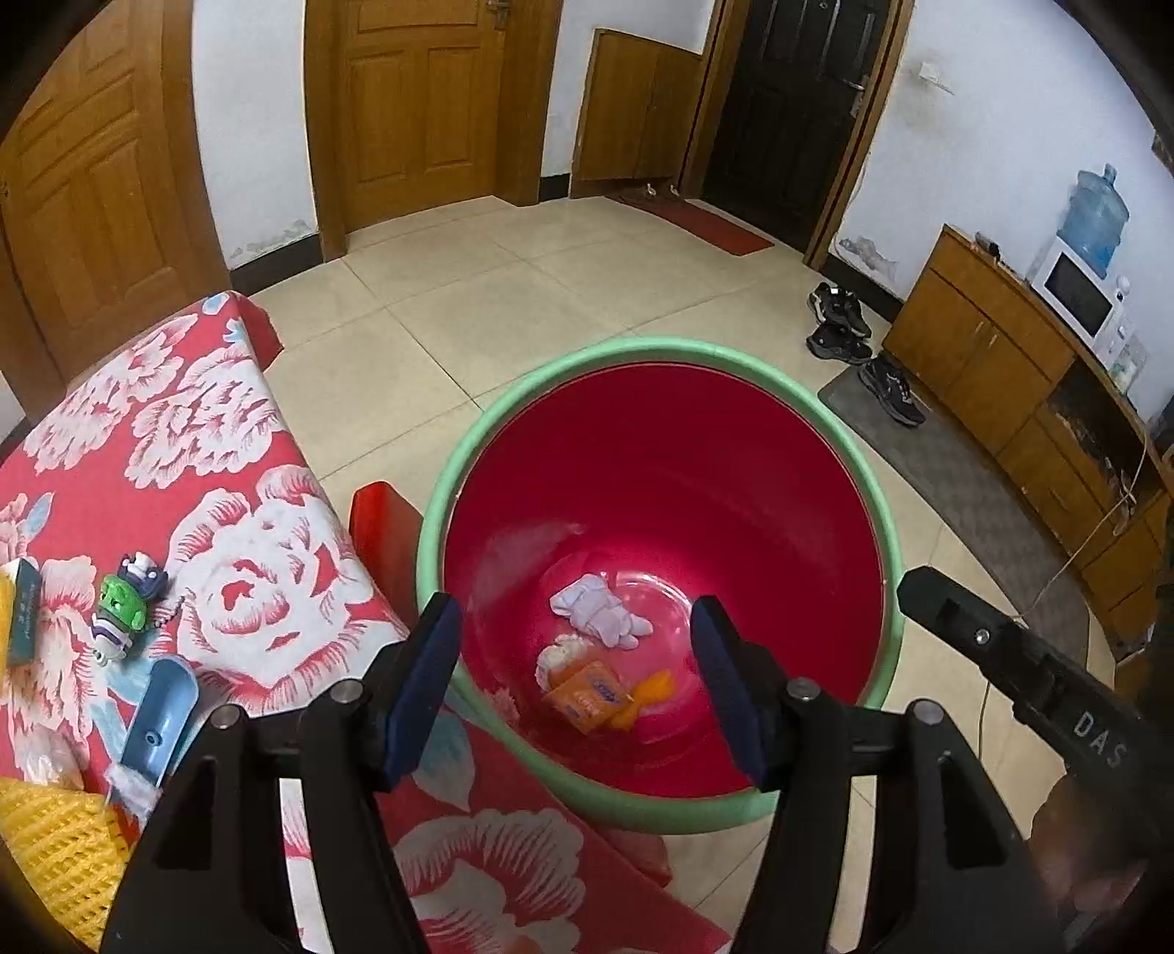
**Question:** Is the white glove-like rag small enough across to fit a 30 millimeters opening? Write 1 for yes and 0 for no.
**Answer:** 0

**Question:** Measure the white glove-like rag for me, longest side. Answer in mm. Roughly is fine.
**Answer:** 81 millimeters

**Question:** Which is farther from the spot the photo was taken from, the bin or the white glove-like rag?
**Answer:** the white glove-like rag

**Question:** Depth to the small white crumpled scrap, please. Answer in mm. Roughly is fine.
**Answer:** 354 millimeters

